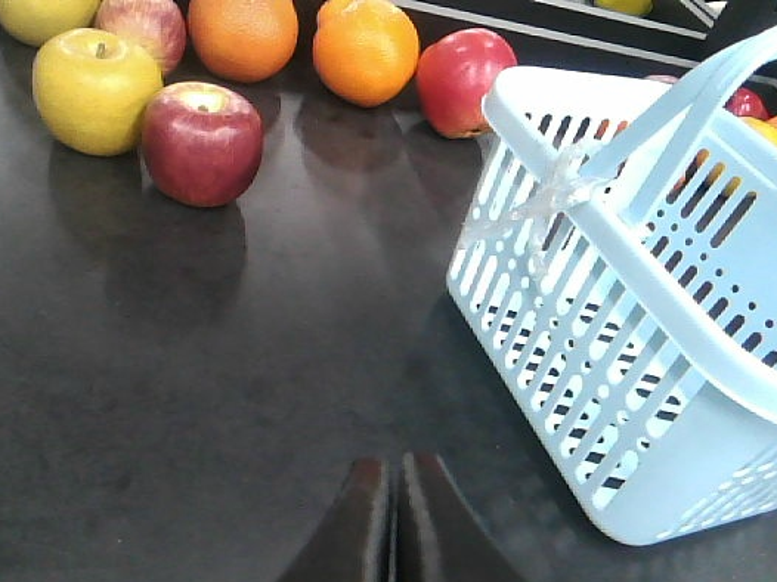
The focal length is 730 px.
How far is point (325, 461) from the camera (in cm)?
38.6
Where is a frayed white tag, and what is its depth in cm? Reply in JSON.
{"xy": [532, 207], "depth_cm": 35.5}
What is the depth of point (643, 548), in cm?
40.7
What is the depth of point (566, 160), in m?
0.36
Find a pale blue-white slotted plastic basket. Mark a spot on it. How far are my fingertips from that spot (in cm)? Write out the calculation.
Where the fingertips would meet: at (399, 503), depth ≈ 12.0 cm
Pale blue-white slotted plastic basket: at (652, 399), depth ≈ 33.3 cm
Ahead = object depth - fingertip depth = 33.3 - 12.0 = 21.3 cm
Right of the fingertips ≈ 11.5 cm
Down from the fingertips ≈ 0.5 cm
Total distance = √(ahead² + right² + down²) = √(21.3² + 11.5² + 0.5²) = 24.2 cm
